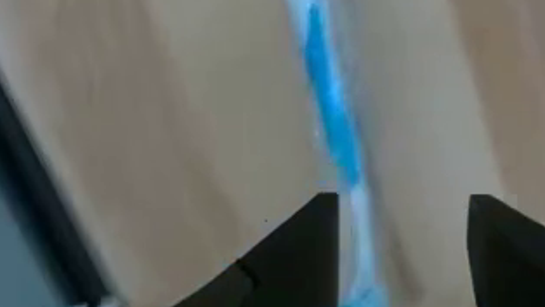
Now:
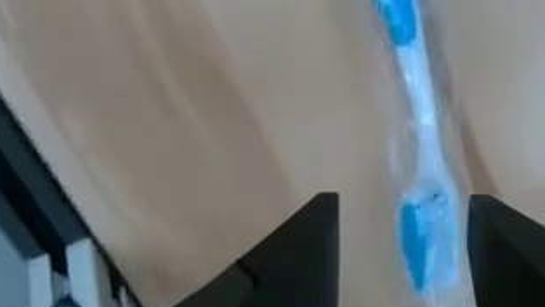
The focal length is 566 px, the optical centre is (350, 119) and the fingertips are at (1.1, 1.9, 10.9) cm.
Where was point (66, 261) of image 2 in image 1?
out of view
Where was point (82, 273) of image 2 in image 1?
out of view
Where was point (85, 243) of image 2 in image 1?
[114, 302]
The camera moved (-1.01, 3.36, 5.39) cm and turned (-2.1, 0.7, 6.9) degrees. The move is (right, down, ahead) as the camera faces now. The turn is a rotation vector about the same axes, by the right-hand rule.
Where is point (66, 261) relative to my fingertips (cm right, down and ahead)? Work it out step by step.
Same point in image 1: out of view, so can't triangulate
Depth ≈ 15.1 cm
Right of the camera = (x − centre x) × depth ÷ focal length = (66 − 350) × 15.1 ÷ 566 = -7.6 cm
Down from the camera = (y − centre y) × depth ÷ focal length = (261 − 119) × 15.1 ÷ 566 = 3.8 cm
Offset = (right, down, depth) − fingertips = (-7.6, 3.8, 15.1) − (1.1, 1.9, 10.9) = (-8.7, 1.9, 4.2) cm
Would the fingertips close on that exact spot? no
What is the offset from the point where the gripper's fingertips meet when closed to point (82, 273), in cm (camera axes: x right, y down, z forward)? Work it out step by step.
Same point in image 1: out of view, so can't triangulate
Depth ≈ 14.5 cm
Right of the camera = (x − centre x) × depth ÷ focal length = (82 − 350) × 14.5 ÷ 566 = -6.9 cm
Down from the camera = (y − centre y) × depth ÷ focal length = (273 − 119) × 14.5 ÷ 566 = 3.9 cm
Offset = (right, down, depth) − fingertips = (-6.9, 3.9, 14.5) − (1.1, 1.9, 10.9) = (-8.0, 2.0, 3.6) cm
Would the fingertips close on that exact spot? no
